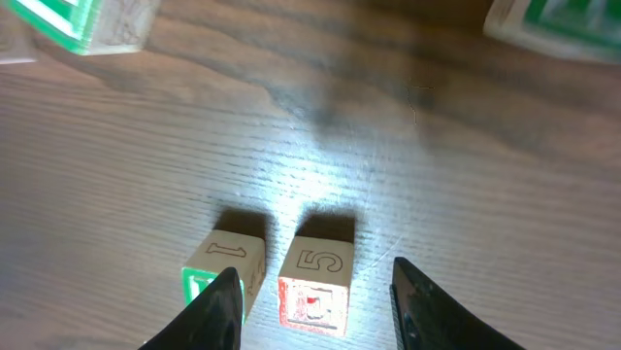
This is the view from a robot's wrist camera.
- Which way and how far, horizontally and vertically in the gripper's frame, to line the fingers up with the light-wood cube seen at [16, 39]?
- 12.8 cm left / 6.8 cm up
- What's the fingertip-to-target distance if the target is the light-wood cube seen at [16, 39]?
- 16.4 cm
